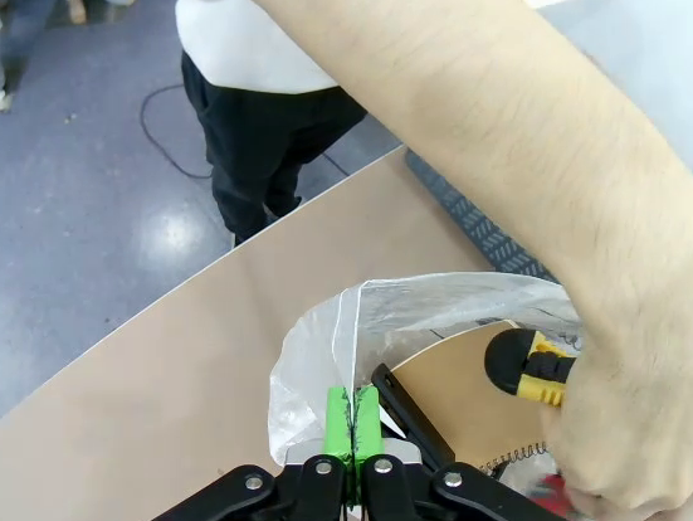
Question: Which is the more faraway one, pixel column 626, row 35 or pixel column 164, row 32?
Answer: Pixel column 164, row 32

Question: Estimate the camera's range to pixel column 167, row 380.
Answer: 39 centimetres

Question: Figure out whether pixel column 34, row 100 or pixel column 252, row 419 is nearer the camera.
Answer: Pixel column 252, row 419

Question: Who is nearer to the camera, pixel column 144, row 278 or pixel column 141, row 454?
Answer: Pixel column 141, row 454

